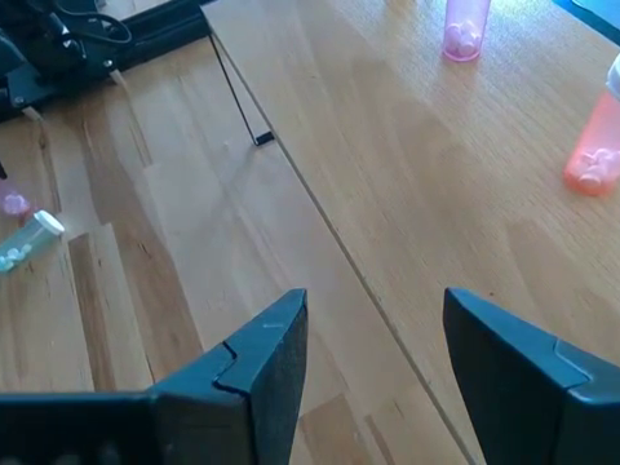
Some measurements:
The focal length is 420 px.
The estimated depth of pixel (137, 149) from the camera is 47 cm.
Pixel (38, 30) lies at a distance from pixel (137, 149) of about 17 cm.
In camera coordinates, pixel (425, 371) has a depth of 16 cm.
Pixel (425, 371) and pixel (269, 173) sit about 29 cm from each other.
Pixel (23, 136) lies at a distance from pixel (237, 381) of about 57 cm.
